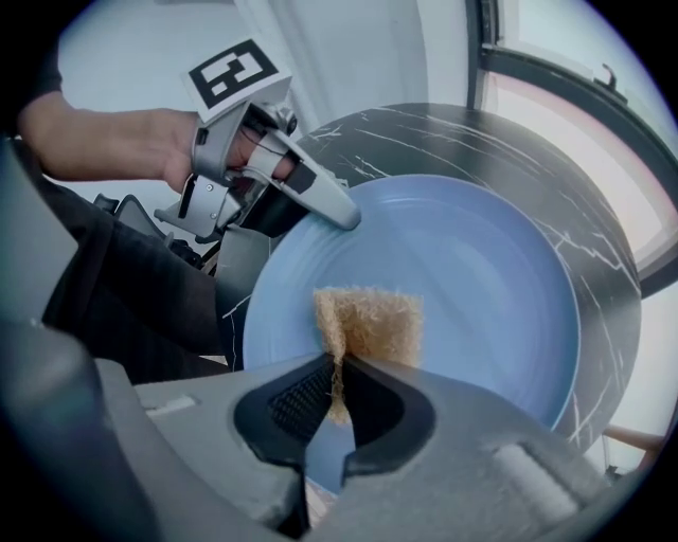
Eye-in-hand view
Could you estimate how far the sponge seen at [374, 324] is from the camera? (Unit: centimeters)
10.5 centimeters
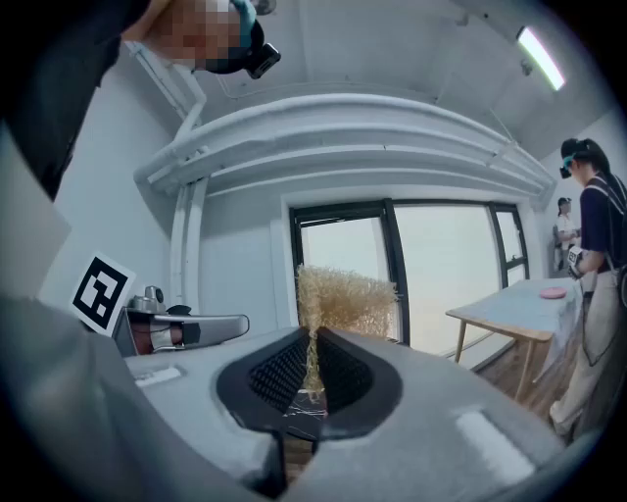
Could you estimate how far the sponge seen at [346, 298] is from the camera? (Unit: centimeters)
10.7 centimeters
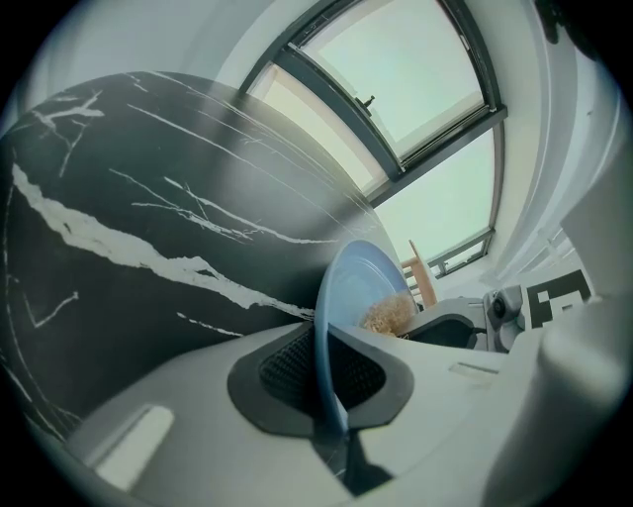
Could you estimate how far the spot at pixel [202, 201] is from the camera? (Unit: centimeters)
9.6 centimeters
